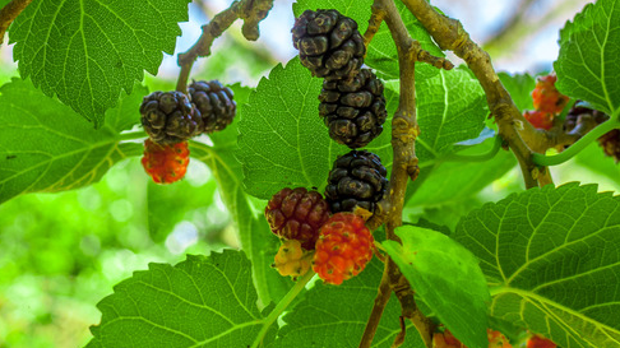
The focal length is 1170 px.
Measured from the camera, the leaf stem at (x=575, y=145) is 0.32 meters away.
